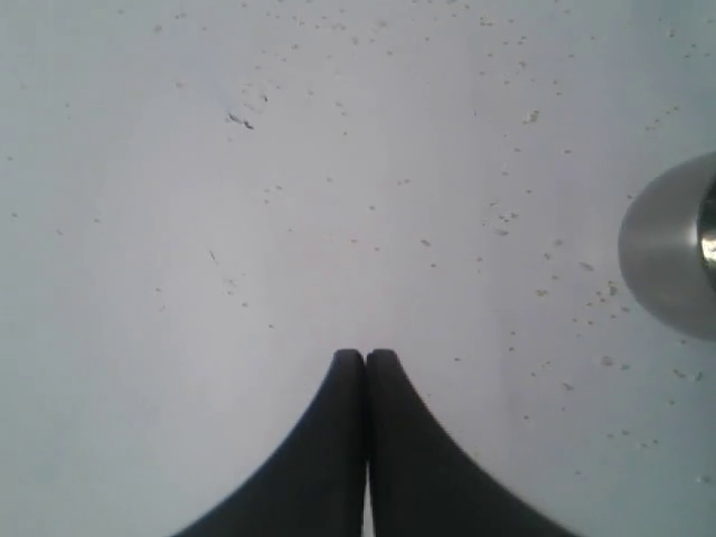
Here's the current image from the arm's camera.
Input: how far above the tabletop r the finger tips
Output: ~13.9 centimetres.
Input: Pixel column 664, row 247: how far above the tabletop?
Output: ~5.5 centimetres.
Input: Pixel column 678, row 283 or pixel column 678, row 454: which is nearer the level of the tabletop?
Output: Pixel column 678, row 454.
